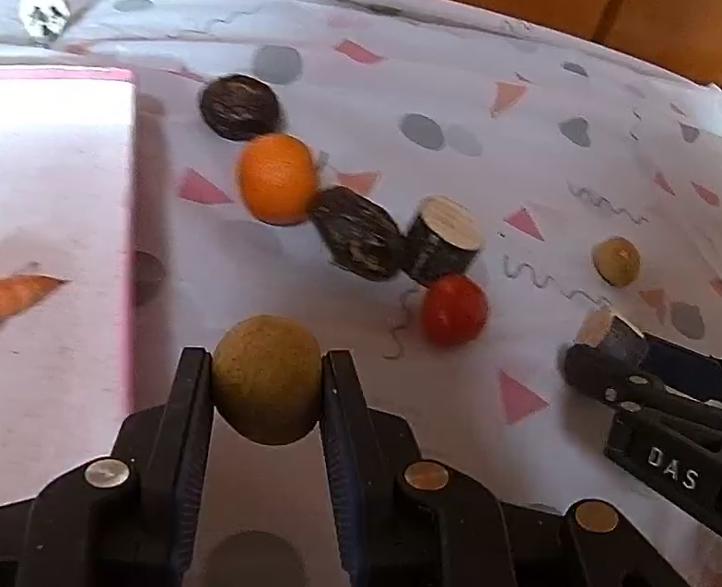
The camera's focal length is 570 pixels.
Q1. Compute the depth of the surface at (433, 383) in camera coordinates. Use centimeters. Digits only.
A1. 22.1

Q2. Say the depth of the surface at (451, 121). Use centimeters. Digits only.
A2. 36.3

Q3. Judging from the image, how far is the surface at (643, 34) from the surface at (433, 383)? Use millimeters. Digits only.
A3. 528

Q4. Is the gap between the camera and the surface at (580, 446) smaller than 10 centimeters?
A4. no

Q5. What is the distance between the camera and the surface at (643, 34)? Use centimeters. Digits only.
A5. 53.0

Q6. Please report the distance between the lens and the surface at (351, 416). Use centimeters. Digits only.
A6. 10.2

